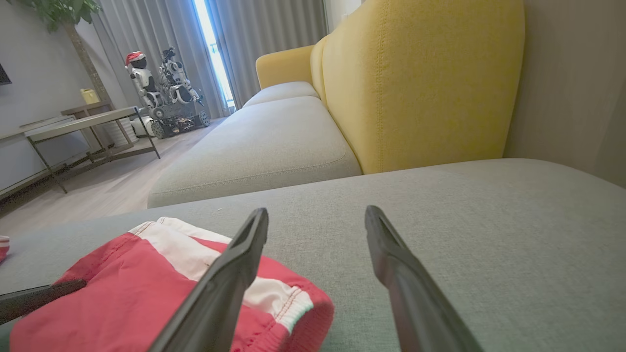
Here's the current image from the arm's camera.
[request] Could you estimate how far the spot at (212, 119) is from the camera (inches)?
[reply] 140.2
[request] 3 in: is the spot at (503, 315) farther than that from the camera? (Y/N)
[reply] Y
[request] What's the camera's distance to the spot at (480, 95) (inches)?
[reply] 18.1
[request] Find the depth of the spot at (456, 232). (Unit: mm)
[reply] 241
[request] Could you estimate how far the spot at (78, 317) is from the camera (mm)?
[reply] 197
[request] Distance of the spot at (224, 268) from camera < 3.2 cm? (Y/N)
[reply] N
